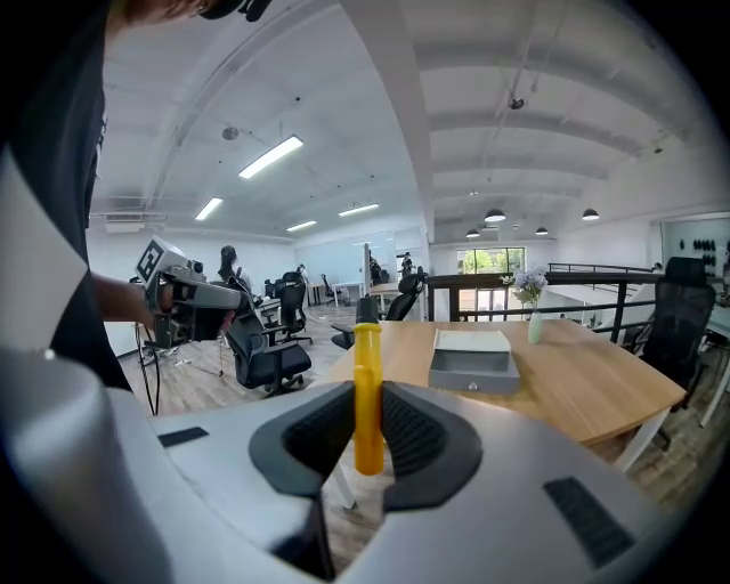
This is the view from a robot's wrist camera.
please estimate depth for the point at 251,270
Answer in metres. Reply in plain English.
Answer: Close to 4.94m.
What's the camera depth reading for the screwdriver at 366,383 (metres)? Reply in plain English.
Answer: The screwdriver at 366,383 sits about 0.10m away.
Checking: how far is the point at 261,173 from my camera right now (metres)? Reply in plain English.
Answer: Somewhere near 3.14m.
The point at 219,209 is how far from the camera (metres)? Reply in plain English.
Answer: About 3.76m from the camera.
